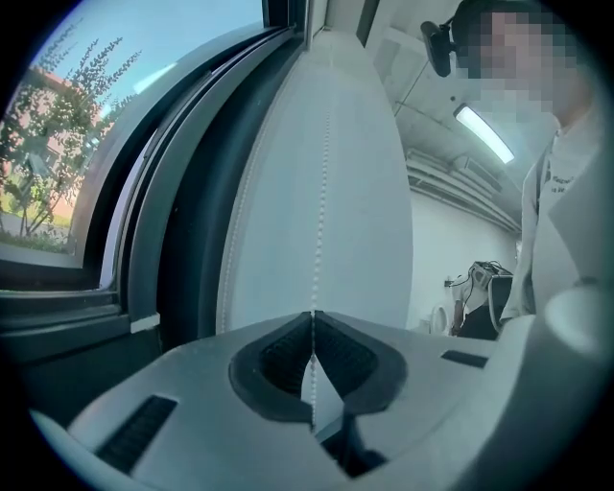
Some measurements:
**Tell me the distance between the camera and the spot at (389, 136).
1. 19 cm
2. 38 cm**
1

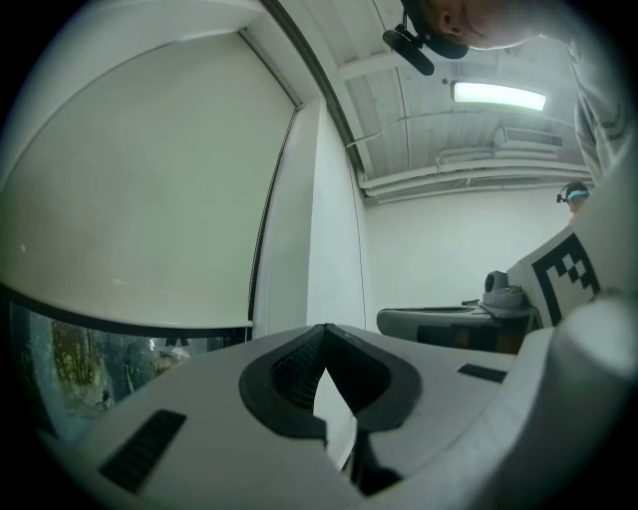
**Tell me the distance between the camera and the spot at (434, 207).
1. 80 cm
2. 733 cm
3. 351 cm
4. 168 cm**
4

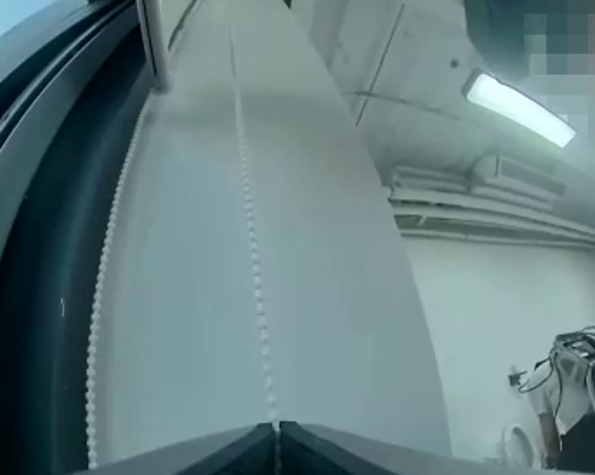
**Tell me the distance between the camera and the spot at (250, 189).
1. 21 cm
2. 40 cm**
1

